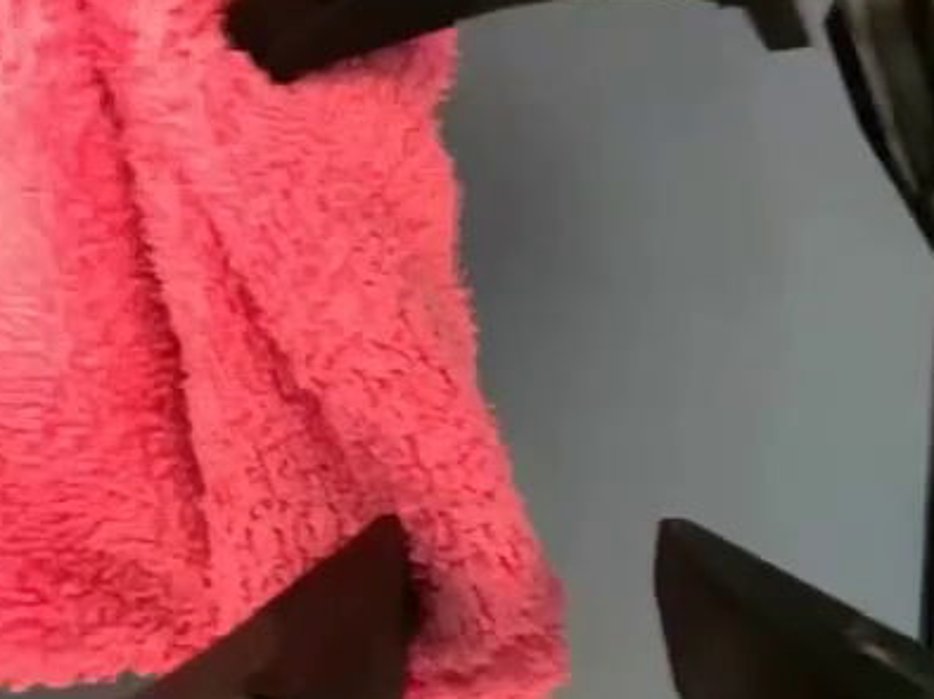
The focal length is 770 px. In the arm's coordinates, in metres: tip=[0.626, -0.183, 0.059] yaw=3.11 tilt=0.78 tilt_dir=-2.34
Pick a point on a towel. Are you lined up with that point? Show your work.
Towel: pixel (55, 323)
Where the gripper would land if it went straight down: (535, 558)
Error right in the image ≈ -0.060 m
Error up in the image ≈ 0.034 m
Image right, in the arm's axes = (cos(yaw), sin(yaw)) = (cos(3.11), sin(3.11)) = (-1.000, 0.032)
Image up, in the arm's axes = (-sin(yaw), cos(yaw)) = (-0.032, -1.000)
Move = error right × image right + error up × image up = -0.060 × (-1.000, 0.032) + 0.034 × (-0.032, -1.000) = (0.059, -0.036) m
New position = tip + move = (0.626, -0.183) + (0.059, -0.036) = (0.685, -0.219) m
Distance to move = √(0.059² + (-0.036)²) = 0.069 m
Lined up (within 0.02 m)? 0.069 ≥ 0.02, so no
